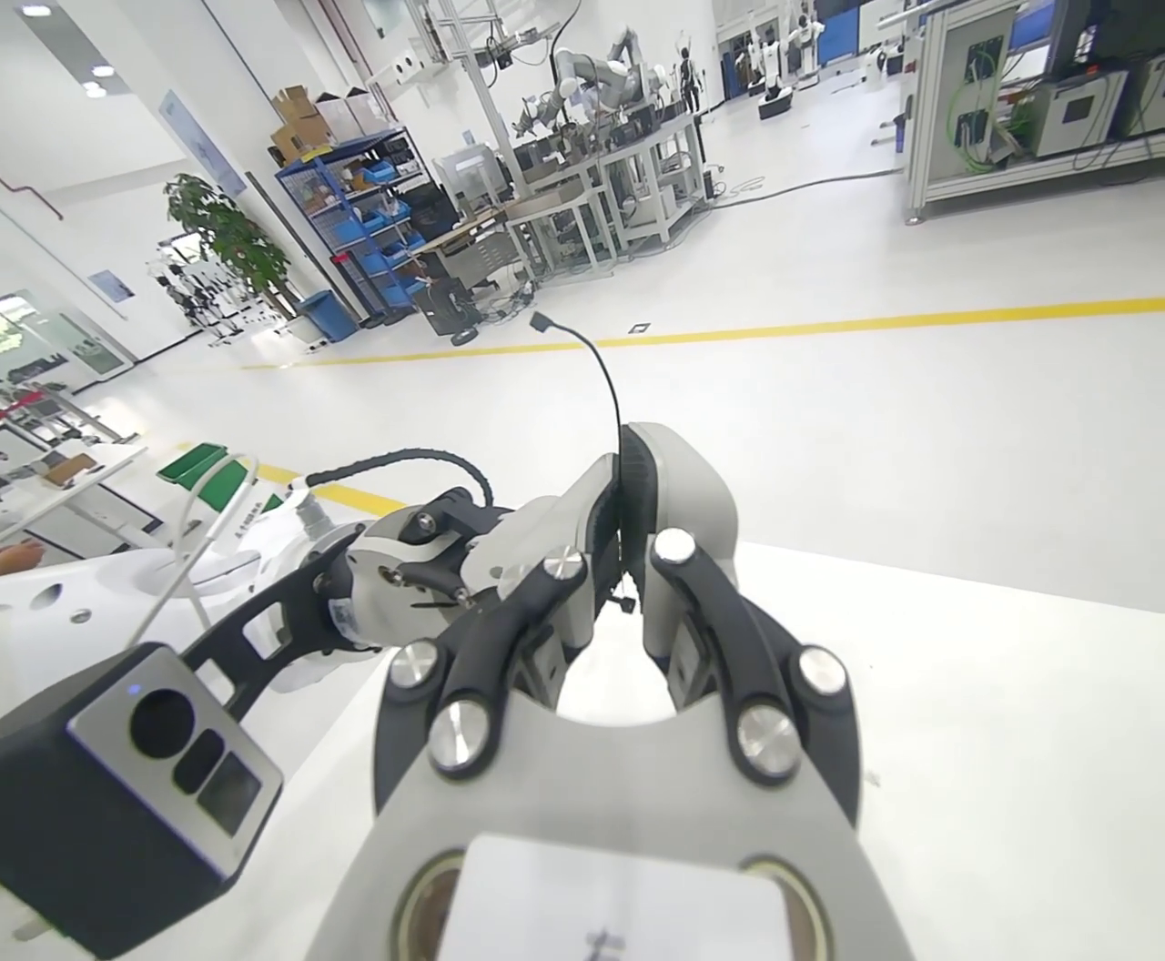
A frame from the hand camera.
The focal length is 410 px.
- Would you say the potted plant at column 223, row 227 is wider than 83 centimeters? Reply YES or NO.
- NO
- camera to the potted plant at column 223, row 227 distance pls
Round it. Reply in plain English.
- From where the picture was taken, the potted plant at column 223, row 227 is about 4.65 meters away.
